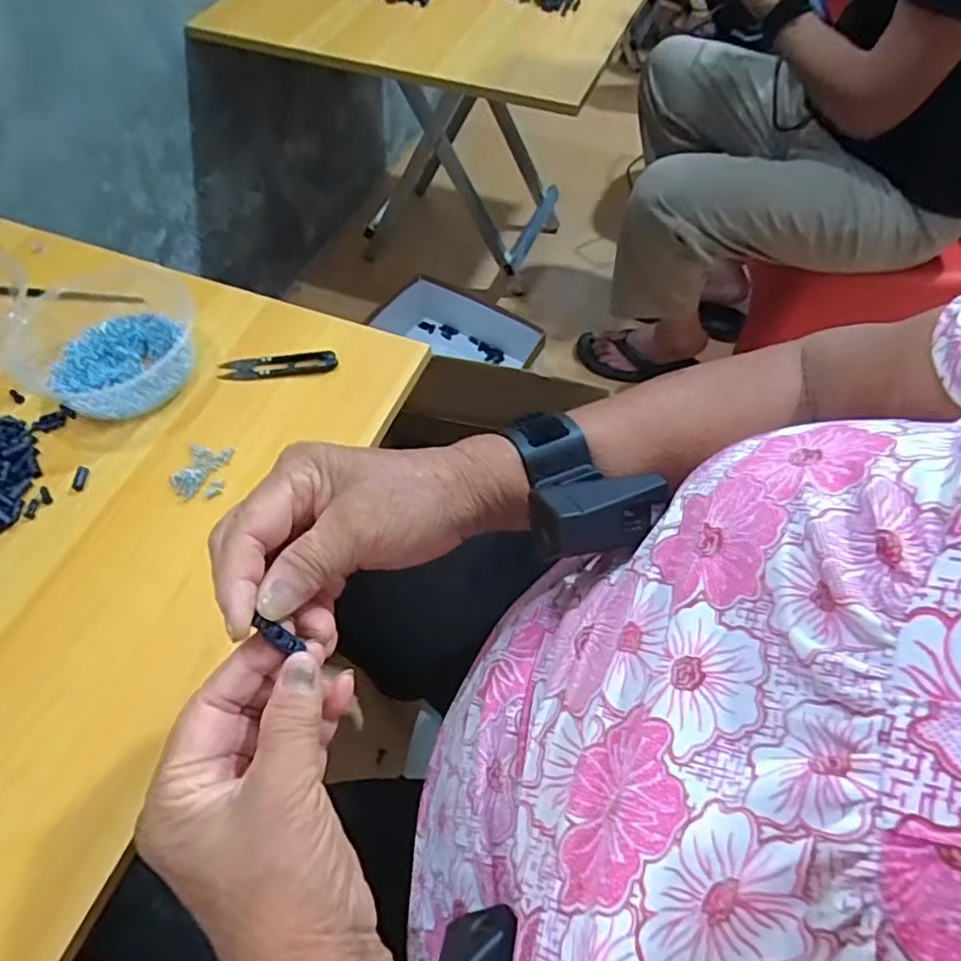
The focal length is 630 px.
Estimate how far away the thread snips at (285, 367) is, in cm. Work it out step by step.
Edges: (219, 372), (338, 360)
Actual size ≈ 10.5 cm
Size in pixels = √((338 − 219)² + (372 − 360)²) = 120 px
Distance from the camera = focal length × actual size / size in pixels = 630 × 10.5 / 120 = 55.1 cm
